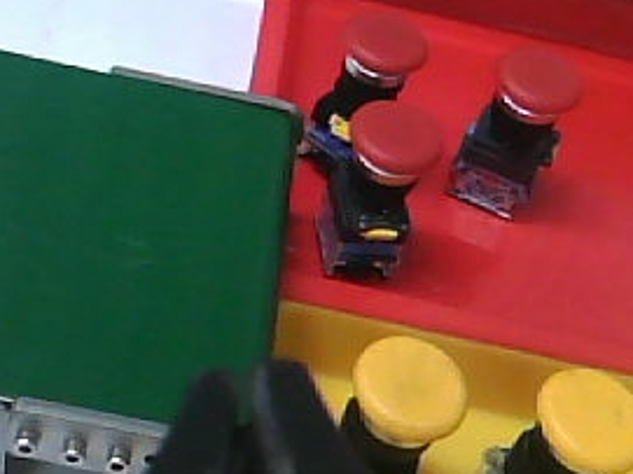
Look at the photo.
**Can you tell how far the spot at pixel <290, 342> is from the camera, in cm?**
45.9 cm

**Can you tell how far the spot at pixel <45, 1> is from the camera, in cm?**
56.9 cm

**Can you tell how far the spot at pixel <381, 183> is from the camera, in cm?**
45.4 cm

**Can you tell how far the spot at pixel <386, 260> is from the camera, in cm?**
48.6 cm

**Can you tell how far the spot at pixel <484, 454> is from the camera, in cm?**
45.0 cm

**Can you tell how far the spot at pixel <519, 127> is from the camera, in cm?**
50.3 cm

